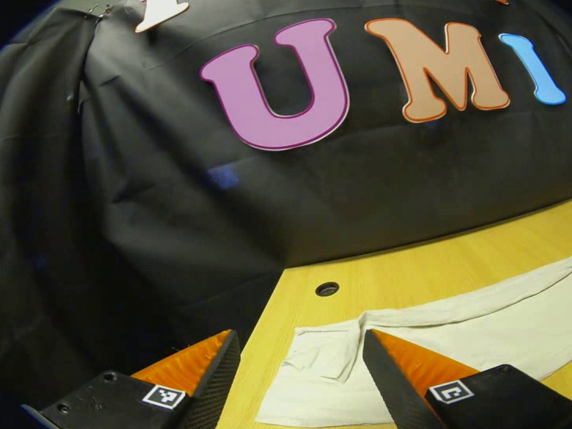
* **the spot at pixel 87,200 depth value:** 54.3 cm
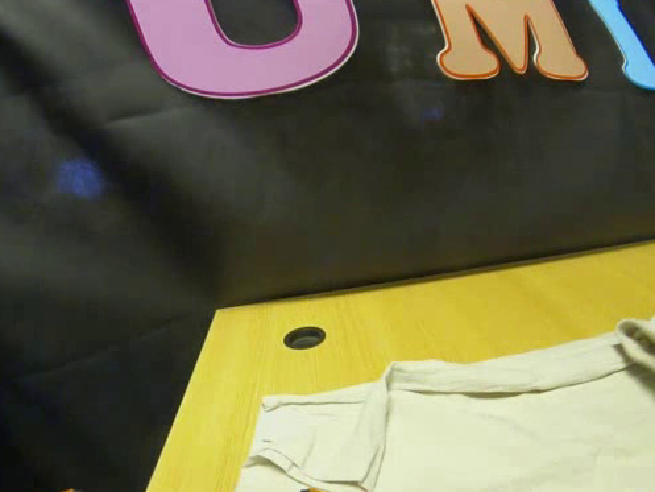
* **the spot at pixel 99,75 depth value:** 43.9 cm
